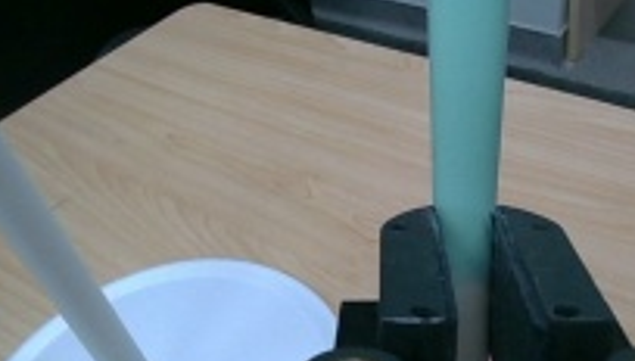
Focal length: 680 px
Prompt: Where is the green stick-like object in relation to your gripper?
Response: It is held between the two black jaws of your gripper.

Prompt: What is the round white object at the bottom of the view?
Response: A white plate

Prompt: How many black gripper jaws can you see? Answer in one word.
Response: Two

Prompt: Tell me how far into the scene the green handle located at (471,48) sits, measured from the camera. Use m. Digits only.
Response: 0.085

Prompt: How far is the green handle located at (471,48) away from the surface at (350,63) in m? Digits only.
Response: 0.523

